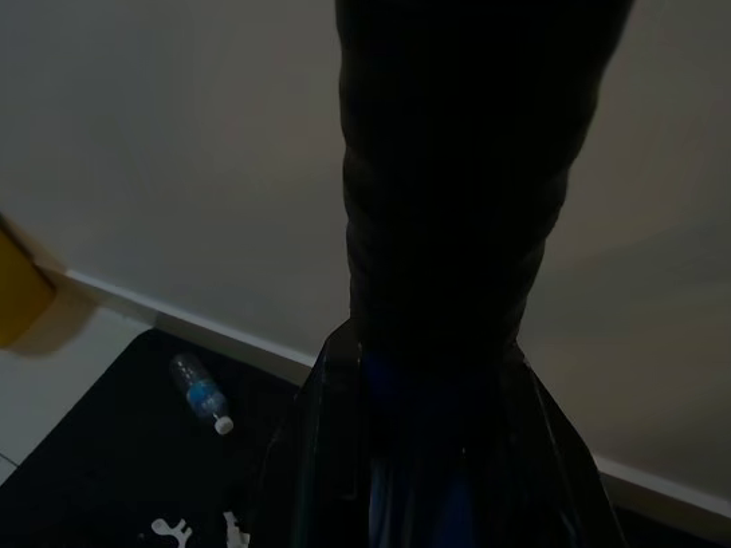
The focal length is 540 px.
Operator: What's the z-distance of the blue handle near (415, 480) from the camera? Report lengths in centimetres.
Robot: 8.1 centimetres
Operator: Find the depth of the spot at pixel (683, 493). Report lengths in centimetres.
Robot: 67.3 centimetres
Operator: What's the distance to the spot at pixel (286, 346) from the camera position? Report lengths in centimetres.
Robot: 93.4 centimetres
